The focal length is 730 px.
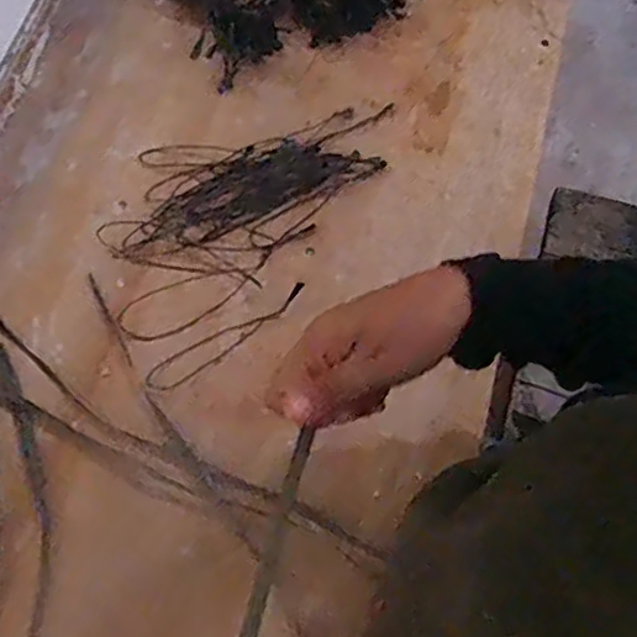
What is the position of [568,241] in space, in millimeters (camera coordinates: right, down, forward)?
(310, -96, 889)

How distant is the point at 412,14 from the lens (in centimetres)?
67.3

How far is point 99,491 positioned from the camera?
0.553 metres

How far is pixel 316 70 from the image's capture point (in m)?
0.663

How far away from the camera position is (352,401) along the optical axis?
0.357m

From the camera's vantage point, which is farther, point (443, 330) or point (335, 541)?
point (335, 541)

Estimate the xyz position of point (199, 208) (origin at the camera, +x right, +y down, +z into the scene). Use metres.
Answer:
(-0.100, -0.094, 0.617)

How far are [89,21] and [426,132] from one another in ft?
1.093

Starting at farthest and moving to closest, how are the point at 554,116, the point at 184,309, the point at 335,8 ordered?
the point at 554,116 > the point at 335,8 > the point at 184,309

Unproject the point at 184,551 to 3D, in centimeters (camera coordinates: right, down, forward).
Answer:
(-9.3, 16.2, 53.4)

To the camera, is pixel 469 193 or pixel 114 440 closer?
pixel 114 440

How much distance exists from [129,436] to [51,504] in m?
0.070

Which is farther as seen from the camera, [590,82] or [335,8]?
[590,82]

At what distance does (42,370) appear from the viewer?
581 mm

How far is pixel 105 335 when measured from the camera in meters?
0.591

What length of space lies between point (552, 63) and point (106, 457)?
0.527 m

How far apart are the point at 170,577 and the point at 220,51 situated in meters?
0.442

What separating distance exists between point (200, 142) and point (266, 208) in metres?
0.088

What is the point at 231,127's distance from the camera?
2.115 feet

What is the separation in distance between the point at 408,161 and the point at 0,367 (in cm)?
37.3

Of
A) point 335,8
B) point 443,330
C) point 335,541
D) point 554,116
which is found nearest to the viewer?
point 443,330

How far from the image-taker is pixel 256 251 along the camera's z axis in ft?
2.000

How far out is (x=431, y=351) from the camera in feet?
1.200
